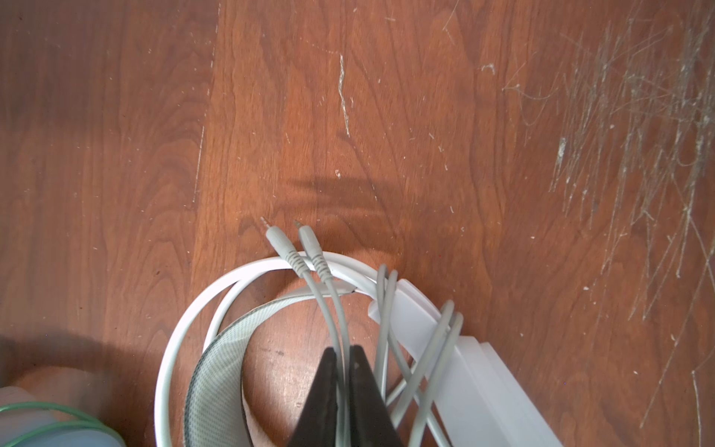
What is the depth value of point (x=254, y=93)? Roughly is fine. 18 centimetres
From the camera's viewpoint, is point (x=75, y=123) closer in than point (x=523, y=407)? No
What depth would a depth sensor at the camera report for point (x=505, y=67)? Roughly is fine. 16 centimetres
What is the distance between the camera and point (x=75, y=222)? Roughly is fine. 20 centimetres
